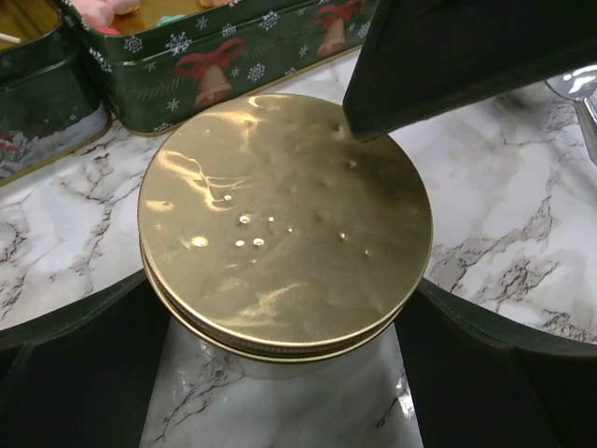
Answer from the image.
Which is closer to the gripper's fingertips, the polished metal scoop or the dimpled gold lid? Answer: Looks like the dimpled gold lid.
